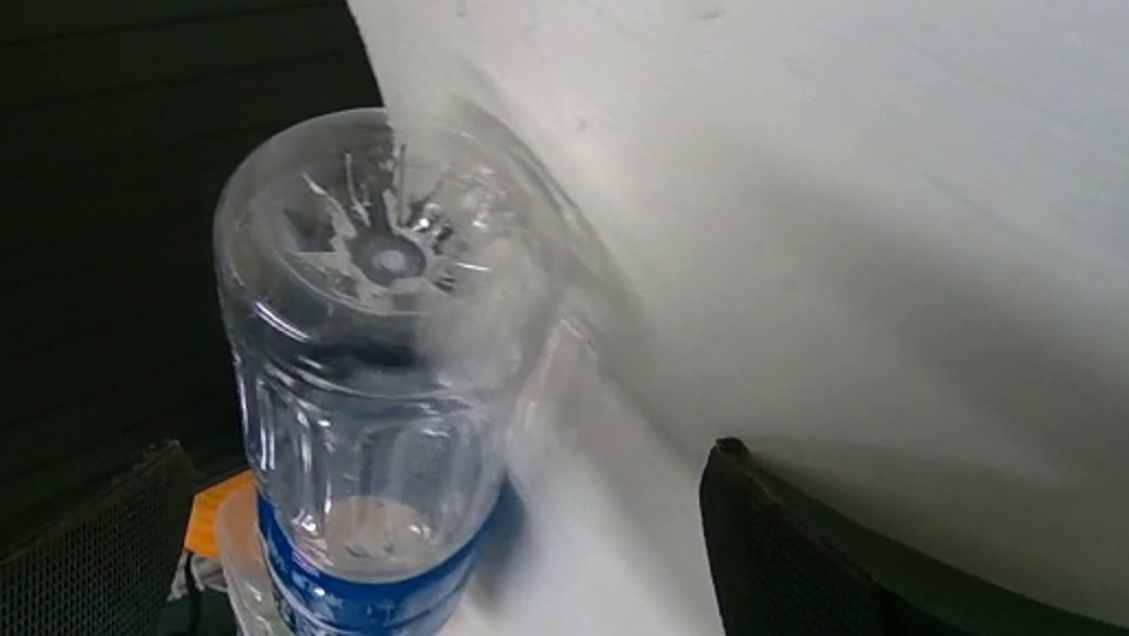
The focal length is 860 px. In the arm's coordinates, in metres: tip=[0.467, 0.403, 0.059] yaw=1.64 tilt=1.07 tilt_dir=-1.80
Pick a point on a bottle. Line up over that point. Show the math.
Bottle: pixel (391, 253)
Where the gripper would land: (624, 389)
Gap right in the image ≈ -0.029 m
Gap up in the image ≈ 0.024 m
Image right, in the arm's axes = (cos(yaw), sin(yaw)) = (cos(1.64), sin(1.64)) = (-0.069, 0.998)
Image up, in the arm's axes = (-sin(yaw), cos(yaw)) = (-0.998, -0.069)
Move = gap right × image right + gap up × image up = -0.029 × (-0.069, 0.998) + 0.024 × (-0.998, -0.069) = (-0.022, -0.031) m
New position = tip + move = (0.467, 0.403) + (-0.022, -0.031) = (0.445, 0.372) m
Length of the move = √((-0.022)² + (-0.031)²) = 0.038 m
Lined up already (within 0.02 m)? 0.038 ≥ 0.02, so no
